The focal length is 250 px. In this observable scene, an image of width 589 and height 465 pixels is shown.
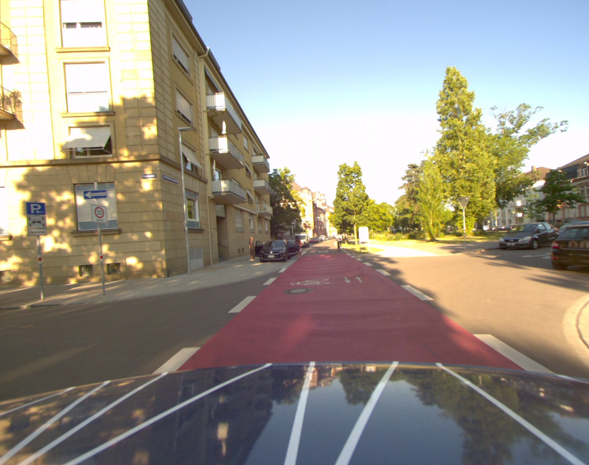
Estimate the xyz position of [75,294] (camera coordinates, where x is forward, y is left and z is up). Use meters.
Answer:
(9.74, 8.07, -2.32)

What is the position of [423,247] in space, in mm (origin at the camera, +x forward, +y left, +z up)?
(18354, -10133, -1210)

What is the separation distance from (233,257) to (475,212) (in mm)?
29079

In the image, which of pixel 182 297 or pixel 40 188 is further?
pixel 40 188

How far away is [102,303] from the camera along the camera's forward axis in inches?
327

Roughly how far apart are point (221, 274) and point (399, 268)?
839 centimetres

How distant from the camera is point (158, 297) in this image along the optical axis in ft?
28.2

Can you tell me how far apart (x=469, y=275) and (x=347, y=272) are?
13.6ft

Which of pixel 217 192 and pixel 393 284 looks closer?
pixel 393 284

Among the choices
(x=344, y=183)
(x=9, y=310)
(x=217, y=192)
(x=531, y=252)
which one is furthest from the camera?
(x=344, y=183)

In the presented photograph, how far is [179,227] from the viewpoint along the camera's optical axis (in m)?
13.0

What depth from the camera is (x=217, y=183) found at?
16744mm

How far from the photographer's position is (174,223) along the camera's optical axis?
41.1 ft

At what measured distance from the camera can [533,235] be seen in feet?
43.6

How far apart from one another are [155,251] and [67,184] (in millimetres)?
4831

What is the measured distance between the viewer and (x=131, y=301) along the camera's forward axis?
8.36 m

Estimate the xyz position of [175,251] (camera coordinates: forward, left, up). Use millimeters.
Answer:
(12470, 5710, -943)

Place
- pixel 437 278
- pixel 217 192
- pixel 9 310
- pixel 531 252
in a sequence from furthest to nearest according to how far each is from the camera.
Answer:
pixel 217 192 > pixel 531 252 > pixel 9 310 > pixel 437 278

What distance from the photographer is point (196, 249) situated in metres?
14.5

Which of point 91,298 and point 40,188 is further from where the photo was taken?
point 40,188

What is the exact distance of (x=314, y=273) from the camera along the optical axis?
10.0m

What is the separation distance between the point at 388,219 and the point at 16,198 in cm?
6052

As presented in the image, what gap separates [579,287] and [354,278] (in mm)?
5730
